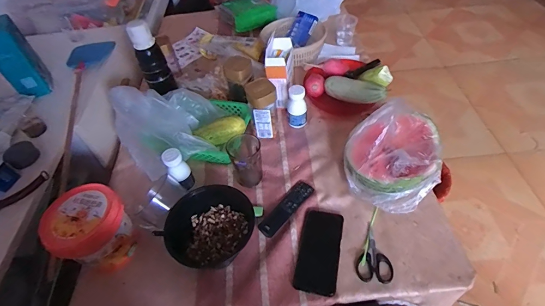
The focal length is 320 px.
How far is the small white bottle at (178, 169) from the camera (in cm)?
70.5
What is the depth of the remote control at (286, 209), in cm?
67.8
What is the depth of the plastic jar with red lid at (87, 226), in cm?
60.7
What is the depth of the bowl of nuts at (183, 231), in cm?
62.9
